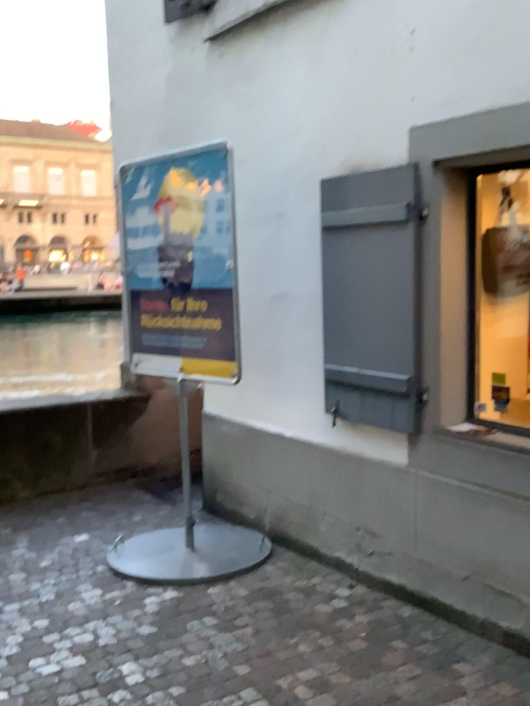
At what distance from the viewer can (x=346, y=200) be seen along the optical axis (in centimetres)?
404

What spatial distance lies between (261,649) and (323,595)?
0.68 meters

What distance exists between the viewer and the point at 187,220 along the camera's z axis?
4.52 meters

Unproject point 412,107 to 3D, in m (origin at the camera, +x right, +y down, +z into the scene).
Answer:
(0.65, -1.08, 3.69)

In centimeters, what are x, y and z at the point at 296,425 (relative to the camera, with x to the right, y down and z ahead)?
(18, 41, 469)

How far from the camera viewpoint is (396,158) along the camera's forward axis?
380 centimetres

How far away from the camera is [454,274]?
3751 millimetres

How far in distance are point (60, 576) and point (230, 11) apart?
337 cm

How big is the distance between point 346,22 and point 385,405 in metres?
1.87

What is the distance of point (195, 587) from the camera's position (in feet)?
13.9

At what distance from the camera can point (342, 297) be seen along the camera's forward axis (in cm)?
413

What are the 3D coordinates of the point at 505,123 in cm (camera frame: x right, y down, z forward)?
(95, -90, 330)

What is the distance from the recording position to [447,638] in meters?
3.56

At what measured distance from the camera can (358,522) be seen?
424cm

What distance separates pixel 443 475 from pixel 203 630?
128cm

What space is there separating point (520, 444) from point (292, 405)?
1612mm

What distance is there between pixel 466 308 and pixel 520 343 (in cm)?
47

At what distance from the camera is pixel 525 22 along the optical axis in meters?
3.17
